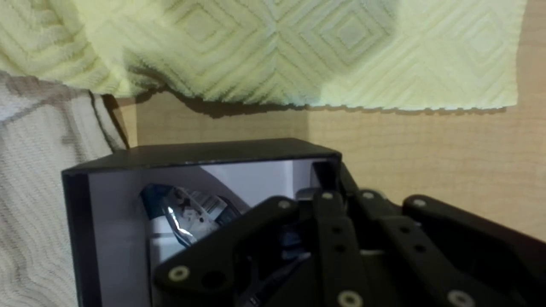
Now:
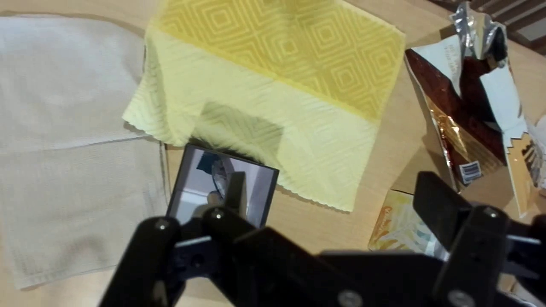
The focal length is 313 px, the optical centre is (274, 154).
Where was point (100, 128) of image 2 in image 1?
out of view
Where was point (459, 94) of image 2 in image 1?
out of view
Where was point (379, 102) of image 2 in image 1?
out of view
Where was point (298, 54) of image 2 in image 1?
out of view
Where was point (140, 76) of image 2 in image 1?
out of view
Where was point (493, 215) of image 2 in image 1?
on the gripper
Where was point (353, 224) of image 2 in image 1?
[517, 127]
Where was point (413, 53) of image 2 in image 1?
out of view
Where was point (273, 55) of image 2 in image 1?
out of view
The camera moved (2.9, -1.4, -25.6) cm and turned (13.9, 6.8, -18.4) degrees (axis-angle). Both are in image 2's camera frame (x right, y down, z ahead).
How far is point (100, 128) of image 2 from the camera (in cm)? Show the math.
Same point in image 1: out of view, so can't triangulate
Estimated depth ≈ 44.2 cm
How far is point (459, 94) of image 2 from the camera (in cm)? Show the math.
Same point in image 1: out of view, so can't triangulate
Estimated depth ≈ 53.7 cm
